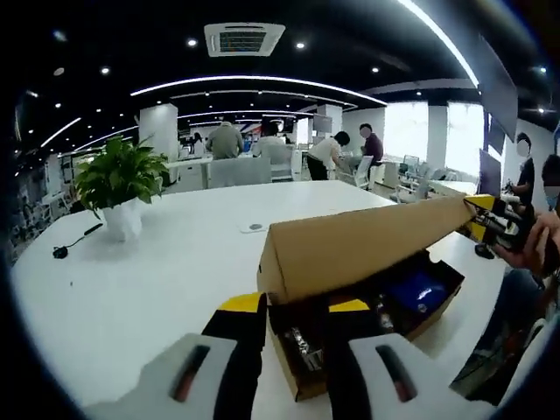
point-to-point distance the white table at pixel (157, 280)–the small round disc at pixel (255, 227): 33.2 centimetres.
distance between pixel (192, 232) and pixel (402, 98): 615.3 centimetres.
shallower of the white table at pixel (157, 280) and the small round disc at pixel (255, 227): The white table.
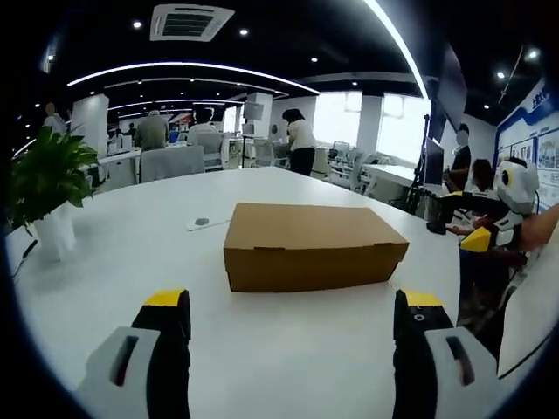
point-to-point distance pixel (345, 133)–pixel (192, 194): 521.0 centimetres.
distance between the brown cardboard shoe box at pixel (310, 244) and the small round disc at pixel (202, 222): 33.9 centimetres.
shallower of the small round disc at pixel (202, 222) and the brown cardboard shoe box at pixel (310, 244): The brown cardboard shoe box.
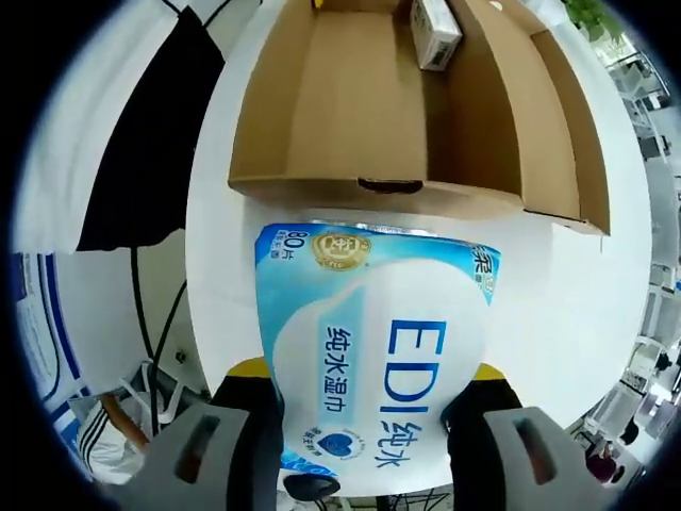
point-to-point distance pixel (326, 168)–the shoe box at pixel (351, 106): 6.7 centimetres.
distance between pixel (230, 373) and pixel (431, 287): 8.6 centimetres.
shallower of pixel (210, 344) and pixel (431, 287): Pixel (431, 287).
